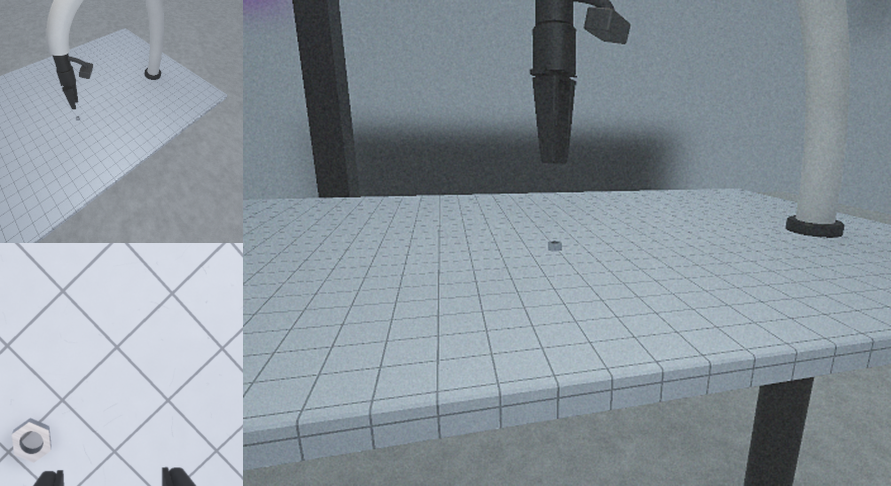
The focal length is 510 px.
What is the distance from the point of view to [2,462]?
0.898 ft

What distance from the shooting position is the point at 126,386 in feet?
0.91

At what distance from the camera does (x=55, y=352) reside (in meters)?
0.27

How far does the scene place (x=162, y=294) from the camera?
27.2 cm

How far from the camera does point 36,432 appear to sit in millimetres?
274
